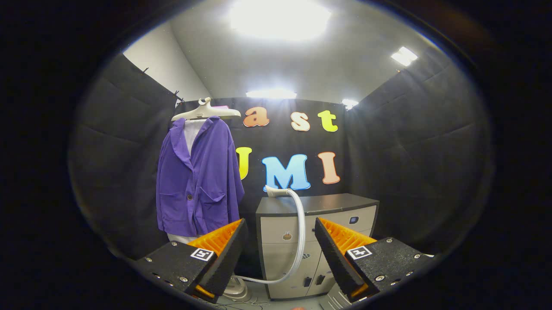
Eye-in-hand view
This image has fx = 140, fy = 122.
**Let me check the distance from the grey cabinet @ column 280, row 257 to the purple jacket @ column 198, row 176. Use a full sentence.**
The grey cabinet @ column 280, row 257 and the purple jacket @ column 198, row 176 are 0.482 m apart.

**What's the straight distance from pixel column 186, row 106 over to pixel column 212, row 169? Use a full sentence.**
The Euclidean distance from pixel column 186, row 106 to pixel column 212, row 169 measures 1.189 m.

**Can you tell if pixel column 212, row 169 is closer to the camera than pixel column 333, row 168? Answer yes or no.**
yes

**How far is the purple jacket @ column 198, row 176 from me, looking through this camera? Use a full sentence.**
The z-distance from the camera to the purple jacket @ column 198, row 176 is 0.458 m.

